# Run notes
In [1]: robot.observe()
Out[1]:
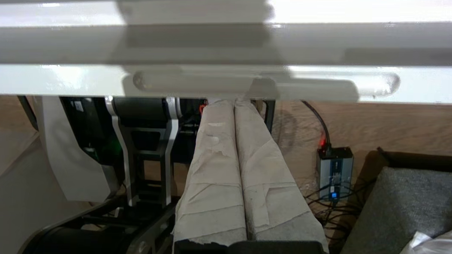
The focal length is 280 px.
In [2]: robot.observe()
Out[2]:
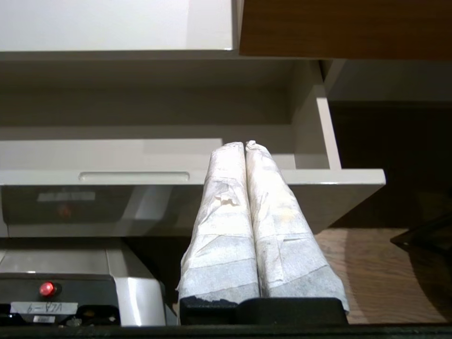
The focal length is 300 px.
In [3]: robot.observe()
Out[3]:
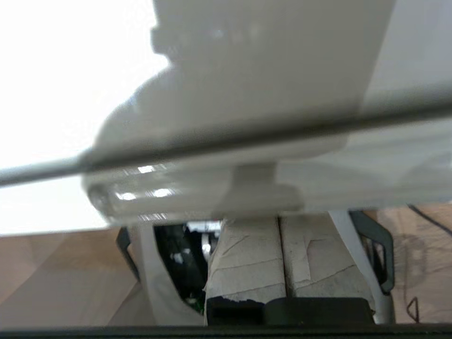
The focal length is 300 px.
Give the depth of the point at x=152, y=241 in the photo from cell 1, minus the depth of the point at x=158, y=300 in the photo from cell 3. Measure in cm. -25.1 centimetres
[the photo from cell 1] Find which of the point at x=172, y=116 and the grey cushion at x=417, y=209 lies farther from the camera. the grey cushion at x=417, y=209
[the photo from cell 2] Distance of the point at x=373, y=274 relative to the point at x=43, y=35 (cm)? roughly 90.9 centimetres
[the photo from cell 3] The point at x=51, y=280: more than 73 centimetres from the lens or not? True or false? true
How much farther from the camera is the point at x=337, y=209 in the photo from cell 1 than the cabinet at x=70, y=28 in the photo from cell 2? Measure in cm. 63.1 centimetres
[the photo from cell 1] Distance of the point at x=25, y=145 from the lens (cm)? roughly 90.5 centimetres
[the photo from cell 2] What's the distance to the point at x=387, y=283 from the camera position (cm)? roughly 82.4 centimetres
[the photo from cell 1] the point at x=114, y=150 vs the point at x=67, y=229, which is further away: the point at x=114, y=150
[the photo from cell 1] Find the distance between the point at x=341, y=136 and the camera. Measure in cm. roughly 87.4 centimetres
